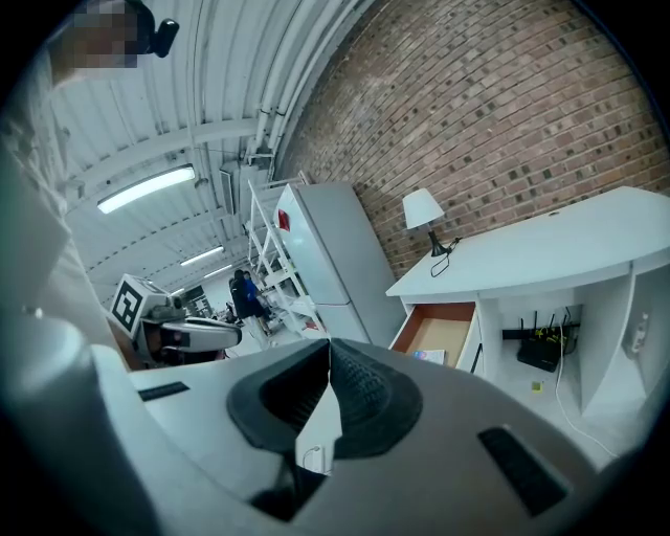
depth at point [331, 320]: 1261 millimeters.
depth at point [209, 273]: 3756 millimeters.
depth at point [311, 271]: 1176 millimeters.
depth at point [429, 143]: 723 millimeters.
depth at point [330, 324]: 1310 millimeters.
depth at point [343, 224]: 1116 millimeters.
